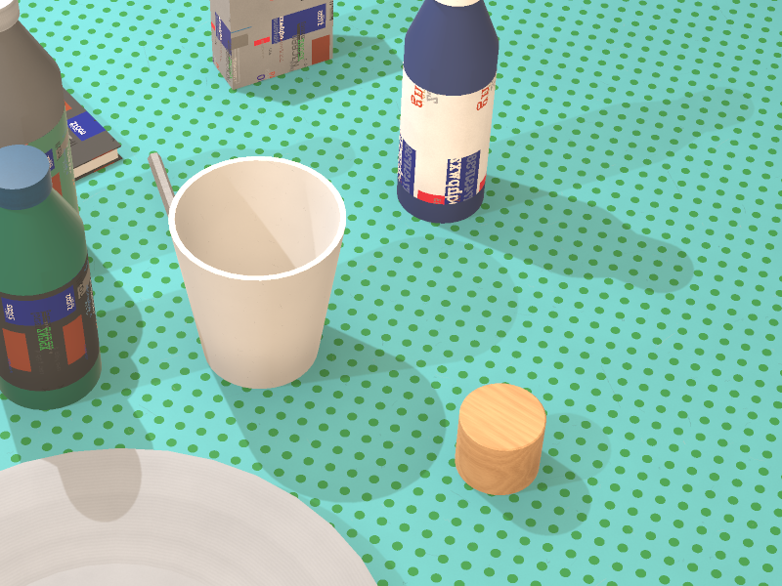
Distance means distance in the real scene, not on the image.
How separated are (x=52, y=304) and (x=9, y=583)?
0.132 meters

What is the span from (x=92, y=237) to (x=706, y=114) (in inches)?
14.71

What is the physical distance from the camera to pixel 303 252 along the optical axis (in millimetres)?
913

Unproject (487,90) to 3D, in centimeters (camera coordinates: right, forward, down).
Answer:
(5.1, 93.5, -10.7)

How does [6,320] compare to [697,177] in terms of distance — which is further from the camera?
[697,177]

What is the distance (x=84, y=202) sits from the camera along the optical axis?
996mm

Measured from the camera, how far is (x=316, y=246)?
90.2 centimetres

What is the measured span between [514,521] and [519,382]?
88 millimetres

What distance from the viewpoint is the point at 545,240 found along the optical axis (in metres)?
0.988

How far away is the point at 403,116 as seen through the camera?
0.959m

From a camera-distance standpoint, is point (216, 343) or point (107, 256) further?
point (107, 256)

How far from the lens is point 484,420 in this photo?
851 mm

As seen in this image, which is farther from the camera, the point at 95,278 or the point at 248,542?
the point at 95,278

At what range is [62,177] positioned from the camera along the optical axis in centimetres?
90.6

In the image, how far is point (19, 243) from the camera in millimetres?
815

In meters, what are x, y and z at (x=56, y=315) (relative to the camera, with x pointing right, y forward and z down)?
(-0.160, 0.846, 0.011)

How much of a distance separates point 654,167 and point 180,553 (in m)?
0.379
